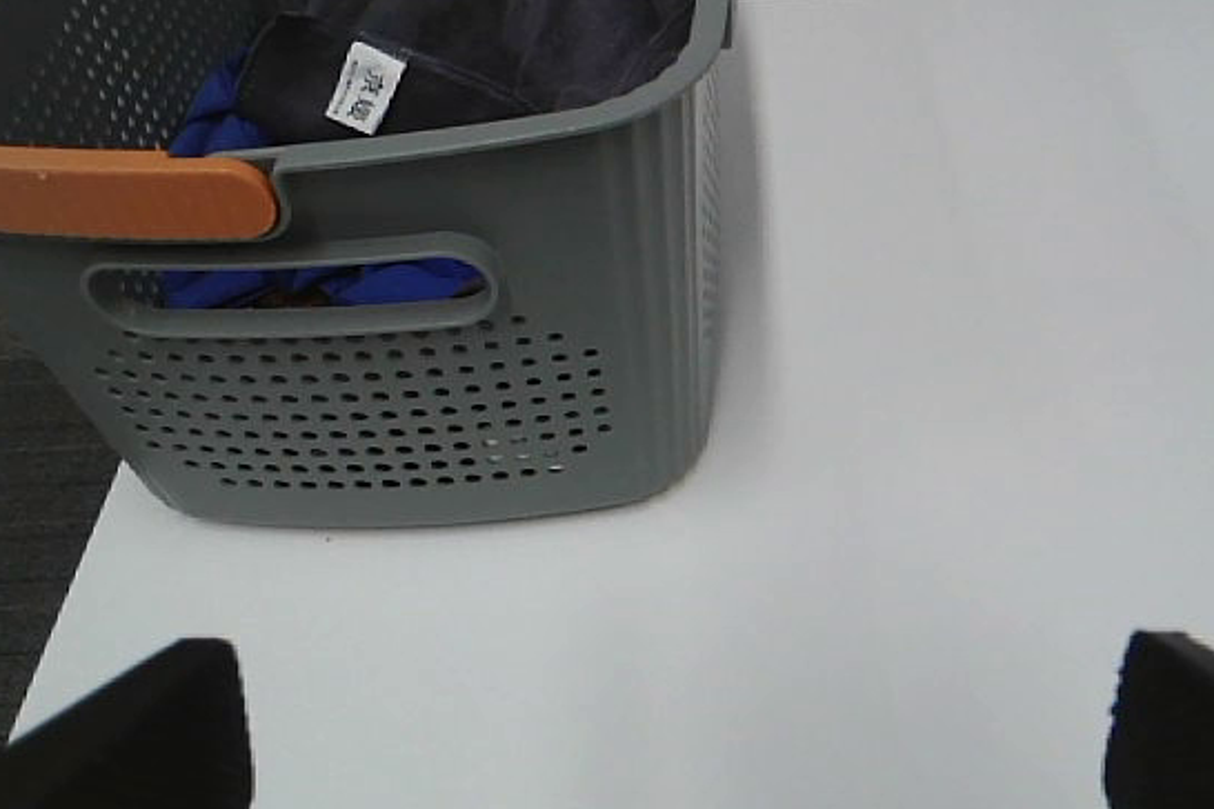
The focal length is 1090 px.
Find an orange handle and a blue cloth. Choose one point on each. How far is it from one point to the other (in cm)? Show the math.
Orange handle: pixel (118, 190), depth ≈ 29.0 cm
Blue cloth: pixel (219, 118), depth ≈ 51.7 cm
Difference in the image plane ≈ 10.7 cm
Depth difference = 51.7 − 29.0 = 22.7 cm
Distance = √(difference in the image plane² + depth difference²) = √(10.7² + 22.7²) = 25.1 cm
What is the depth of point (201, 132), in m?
0.510
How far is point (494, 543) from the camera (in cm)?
43.6
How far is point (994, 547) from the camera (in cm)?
41.9
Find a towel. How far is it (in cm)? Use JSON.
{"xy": [530, 18], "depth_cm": 50.3}
